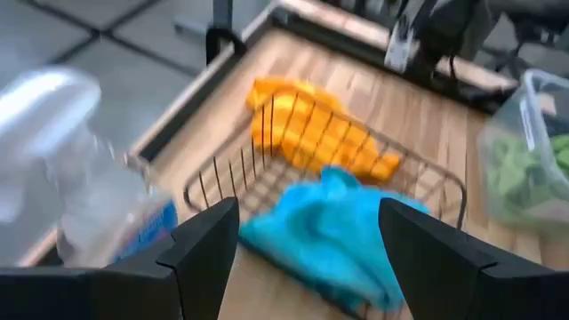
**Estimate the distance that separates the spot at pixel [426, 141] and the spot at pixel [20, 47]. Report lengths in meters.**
2.255 m

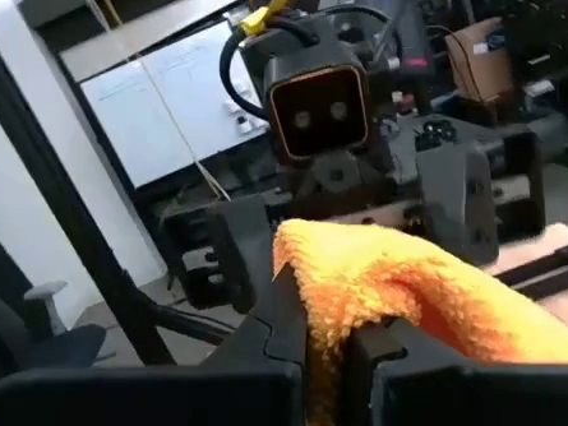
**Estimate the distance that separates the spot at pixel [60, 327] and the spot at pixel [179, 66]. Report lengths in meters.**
2.223 m

